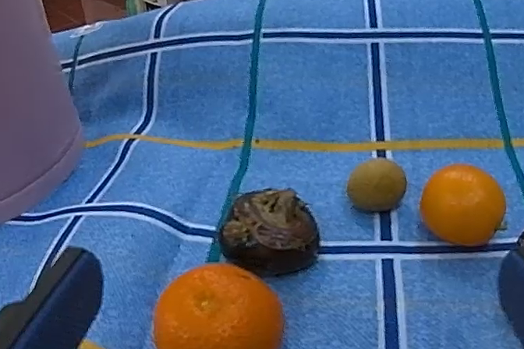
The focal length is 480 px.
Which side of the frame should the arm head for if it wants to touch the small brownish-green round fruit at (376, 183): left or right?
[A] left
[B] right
[B] right
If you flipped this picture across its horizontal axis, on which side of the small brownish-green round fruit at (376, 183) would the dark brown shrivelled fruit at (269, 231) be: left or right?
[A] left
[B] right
[A] left
